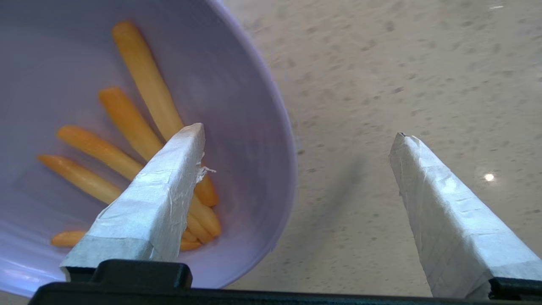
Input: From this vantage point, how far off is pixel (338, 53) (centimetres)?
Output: Around 11.5cm.
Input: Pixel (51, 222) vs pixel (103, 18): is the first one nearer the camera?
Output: No.
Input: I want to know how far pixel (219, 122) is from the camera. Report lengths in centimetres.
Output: Around 12.9cm.
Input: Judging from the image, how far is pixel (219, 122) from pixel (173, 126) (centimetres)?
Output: Around 2.1cm.
